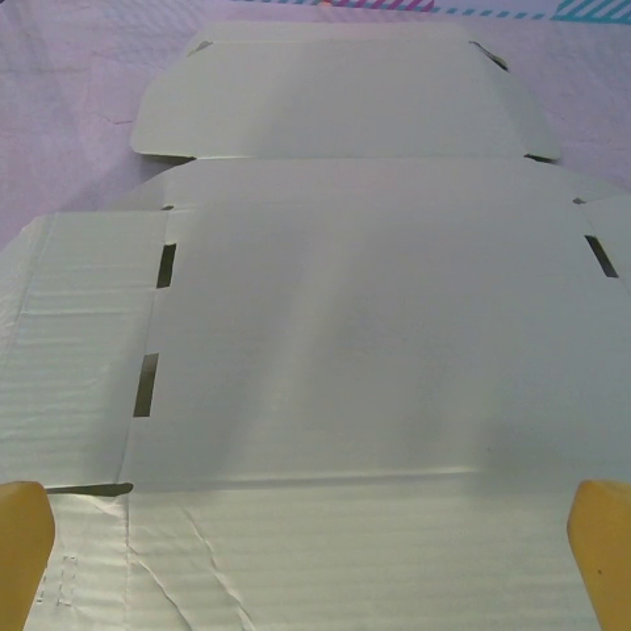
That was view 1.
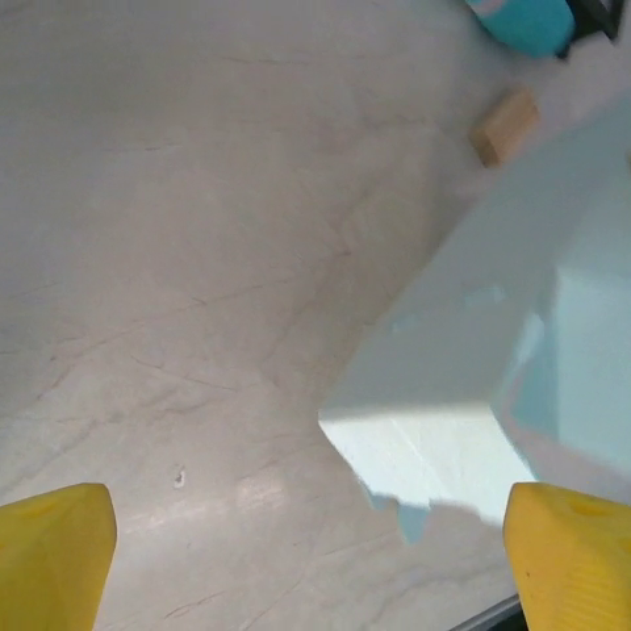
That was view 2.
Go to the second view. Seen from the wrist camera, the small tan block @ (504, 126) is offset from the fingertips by 14.1 centimeters right.
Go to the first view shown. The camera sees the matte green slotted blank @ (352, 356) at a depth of 14.3 centimeters.
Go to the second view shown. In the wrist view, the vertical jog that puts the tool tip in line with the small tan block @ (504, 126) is 3.4 centimeters up.
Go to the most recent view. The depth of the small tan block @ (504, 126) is 36.4 centimeters.
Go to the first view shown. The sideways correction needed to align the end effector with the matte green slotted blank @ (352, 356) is 1.2 centimeters right.
